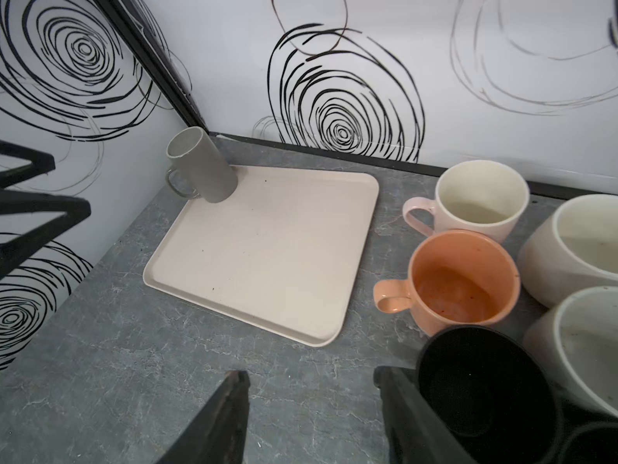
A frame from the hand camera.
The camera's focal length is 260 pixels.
Query: Scanning the photo from top to bottom, which of the grey mug at pixel x=194, y=156 or the pale mug at pixel x=604, y=240 would you reach first? Return JSON.
Result: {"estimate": "the grey mug"}
Query: For a viewer looking at a mirror reflection of this photo, which item sits on the right-hand side, the pale mug at pixel x=604, y=240 or the grey mug at pixel x=194, y=156? Return JSON.
Result: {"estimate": "the grey mug"}
Query: In a swap of the grey mug at pixel x=194, y=156 and the pale mug at pixel x=604, y=240, is the pale mug at pixel x=604, y=240's trip across the image toward the right or left? Return JSON.
Result: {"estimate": "left"}
Query: Which would a tape measure from the camera show a smaller reading for, the pale mug at pixel x=604, y=240 or the grey mug at pixel x=194, y=156? Return JSON.
Result: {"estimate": "the pale mug"}
Query: Suppose both were swapped for identical balls at the same spots. Which ball would appear larger, the pale mug at pixel x=604, y=240 or the grey mug at pixel x=194, y=156? Return JSON.
Result: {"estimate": "the pale mug"}
